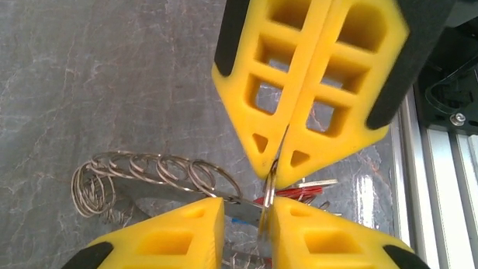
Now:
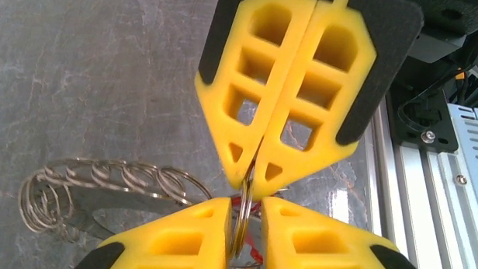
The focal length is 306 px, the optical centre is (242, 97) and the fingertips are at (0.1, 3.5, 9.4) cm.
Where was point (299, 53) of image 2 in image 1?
[322, 36]
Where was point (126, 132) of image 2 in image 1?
[153, 117]
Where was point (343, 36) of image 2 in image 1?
[370, 15]
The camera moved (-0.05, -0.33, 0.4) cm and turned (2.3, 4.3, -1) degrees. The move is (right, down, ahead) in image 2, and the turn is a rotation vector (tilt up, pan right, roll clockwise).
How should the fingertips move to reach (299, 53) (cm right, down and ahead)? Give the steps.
In image 1: (322, 36)
Lens distortion: small
Corrected for the turn = (322, 36) rotated by (-2.3, -4.3, 1) degrees = (298, 51)
Parallax in y = 51 - 53 = -2 px, too small to triangulate
Estimated depth ≈ 8.4 cm
Right of the camera = (x - centre x) · depth / focal length = (299 - 242) · 8.4 / 306 = 1.6 cm
Down from the camera = (y - centre y) · depth / focal length = (53 - 97) · 8.4 / 306 = -1.2 cm
Offset = (right, down, depth) - fingertips = (1.6, -1.2, 8.4) - (0.1, 3.5, 9.4) = (1.5, -4.7, -1.0) cm
Would closing now pinch that exact spot? no
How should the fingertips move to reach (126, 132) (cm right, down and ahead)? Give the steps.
In image 1: (153, 117)
Lens distortion: small
Corrected for the turn = (153, 117) rotated by (-2.3, -4.3, 1) degrees = (127, 128)
Parallax in y = 128 - 132 = -4 px, too small to triangulate
Estimated depth ≈ 30.5 cm
Right of the camera = (x - centre x) · depth / focal length = (126 - 242) · 30.5 / 306 = -11.6 cm
Down from the camera = (y - centre y) · depth / focal length = (132 - 97) · 30.5 / 306 = 3.5 cm
Offset = (right, down, depth) - fingertips = (-11.6, 3.5, 30.5) - (0.1, 3.5, 9.4) = (-11.7, 0.0, 21.1) cm
Would closing now pinch that exact spot? no
